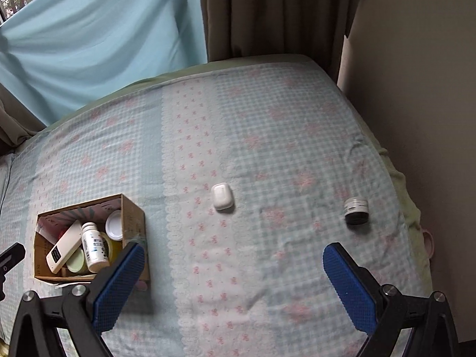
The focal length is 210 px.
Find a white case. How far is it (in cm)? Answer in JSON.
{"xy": [222, 200], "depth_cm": 44.1}
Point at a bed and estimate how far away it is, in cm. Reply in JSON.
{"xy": [267, 142], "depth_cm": 52.3}
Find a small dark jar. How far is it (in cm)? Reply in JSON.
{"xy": [356, 210], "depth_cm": 36.7}
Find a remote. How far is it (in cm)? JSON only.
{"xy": [63, 252], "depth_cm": 36.1}
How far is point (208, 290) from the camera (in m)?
0.369
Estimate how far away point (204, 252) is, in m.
0.404
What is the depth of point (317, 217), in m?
0.429
